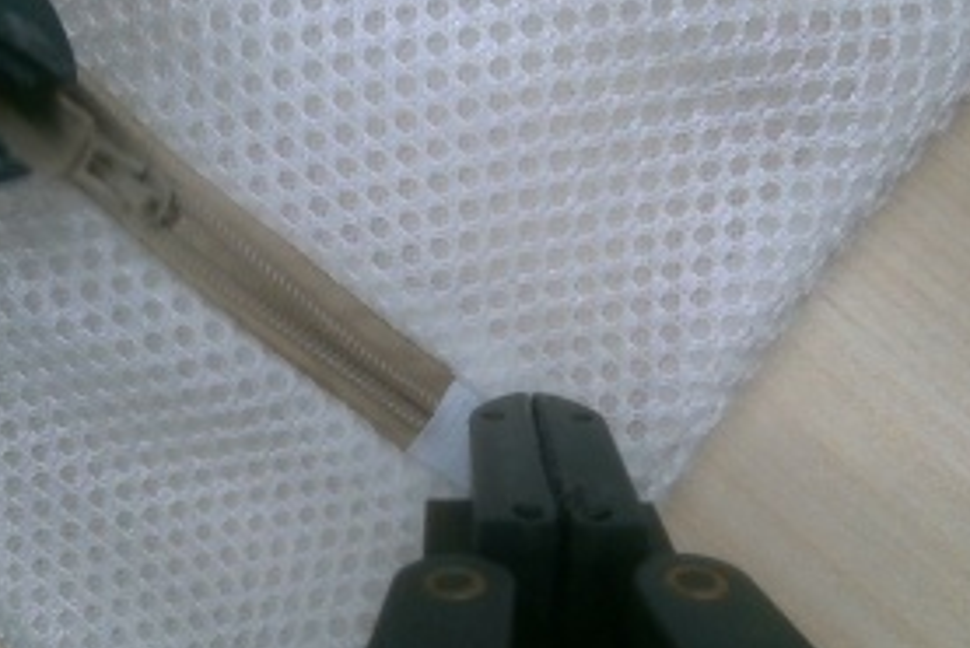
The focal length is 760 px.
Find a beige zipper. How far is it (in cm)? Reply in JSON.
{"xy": [250, 285], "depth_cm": 10.9}
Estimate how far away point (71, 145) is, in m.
0.101
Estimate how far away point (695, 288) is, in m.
0.101
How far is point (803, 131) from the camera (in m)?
0.099
